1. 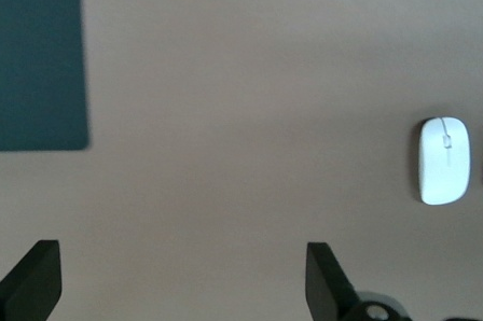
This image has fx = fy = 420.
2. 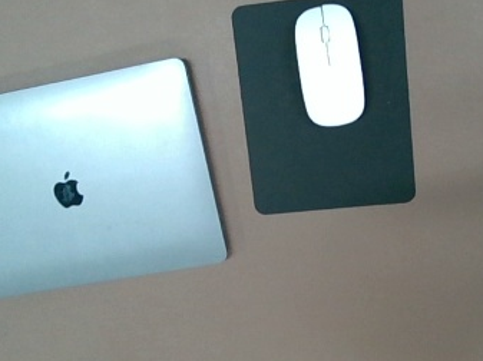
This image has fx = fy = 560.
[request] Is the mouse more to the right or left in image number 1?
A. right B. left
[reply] A
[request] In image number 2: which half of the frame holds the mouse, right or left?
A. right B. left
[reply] A
